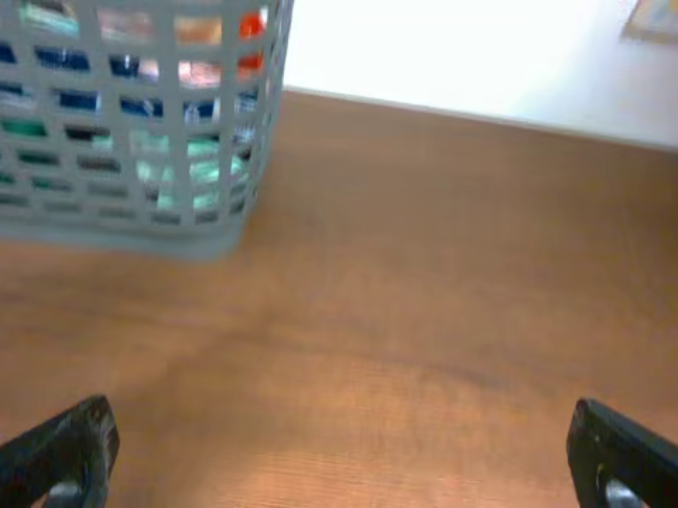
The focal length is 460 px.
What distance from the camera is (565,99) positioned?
0.610m

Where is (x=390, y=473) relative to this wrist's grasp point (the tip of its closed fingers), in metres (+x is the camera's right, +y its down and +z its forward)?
(0.031, 0.098, 0.181)

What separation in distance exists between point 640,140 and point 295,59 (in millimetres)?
498

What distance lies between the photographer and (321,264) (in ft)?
1.282

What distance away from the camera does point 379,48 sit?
57.7cm

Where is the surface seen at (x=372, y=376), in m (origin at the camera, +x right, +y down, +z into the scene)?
(0.023, 0.086, 0.321)

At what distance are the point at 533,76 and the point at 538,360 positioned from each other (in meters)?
0.408

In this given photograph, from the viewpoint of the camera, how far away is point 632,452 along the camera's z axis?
7.4cm

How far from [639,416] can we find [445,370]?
0.143 metres

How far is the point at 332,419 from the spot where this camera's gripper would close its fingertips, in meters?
0.213

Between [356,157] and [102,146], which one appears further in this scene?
[356,157]

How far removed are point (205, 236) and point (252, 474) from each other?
7.05 inches

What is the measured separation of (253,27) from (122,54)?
0.235ft

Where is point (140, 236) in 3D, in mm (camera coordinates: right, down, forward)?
(-156, -14, 361)

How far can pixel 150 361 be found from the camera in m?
0.306

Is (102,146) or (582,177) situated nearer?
(102,146)

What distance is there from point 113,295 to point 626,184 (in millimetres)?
576

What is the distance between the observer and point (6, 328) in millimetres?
310

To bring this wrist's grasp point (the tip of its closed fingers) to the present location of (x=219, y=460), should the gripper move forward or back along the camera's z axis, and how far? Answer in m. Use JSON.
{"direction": "forward", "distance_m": 0.174}

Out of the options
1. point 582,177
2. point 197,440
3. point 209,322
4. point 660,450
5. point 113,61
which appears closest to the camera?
point 660,450

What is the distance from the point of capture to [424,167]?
1.705ft

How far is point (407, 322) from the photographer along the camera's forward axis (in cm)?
35.9

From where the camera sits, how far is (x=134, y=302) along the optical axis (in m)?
0.339

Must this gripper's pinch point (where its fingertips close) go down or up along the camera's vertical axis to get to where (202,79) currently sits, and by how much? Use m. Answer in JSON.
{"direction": "up", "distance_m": 0.135}

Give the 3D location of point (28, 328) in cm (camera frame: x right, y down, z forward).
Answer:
(-21.1, 5.1, 31.2)

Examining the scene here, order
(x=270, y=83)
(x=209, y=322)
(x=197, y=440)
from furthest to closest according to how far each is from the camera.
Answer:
(x=209, y=322) → (x=270, y=83) → (x=197, y=440)

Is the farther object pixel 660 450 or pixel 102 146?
pixel 102 146
